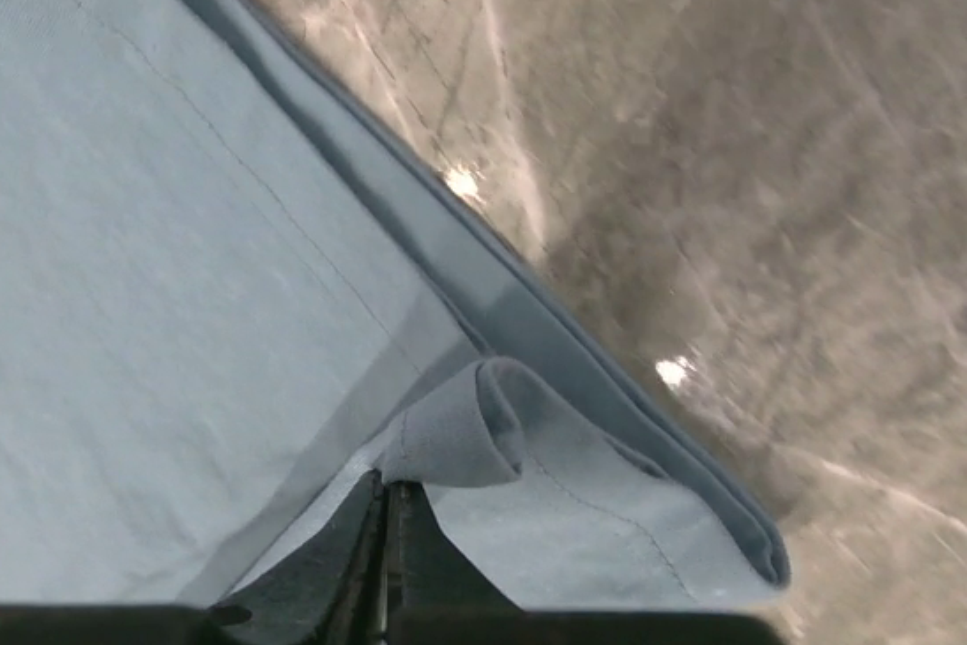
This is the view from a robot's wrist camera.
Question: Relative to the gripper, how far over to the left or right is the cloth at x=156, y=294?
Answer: Estimate: 6.5cm left.

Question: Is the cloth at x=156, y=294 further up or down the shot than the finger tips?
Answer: In the shot, the cloth at x=156, y=294 appears further up.

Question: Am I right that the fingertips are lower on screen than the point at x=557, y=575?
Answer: No.

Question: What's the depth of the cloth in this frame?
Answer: Estimated at 18.7cm.

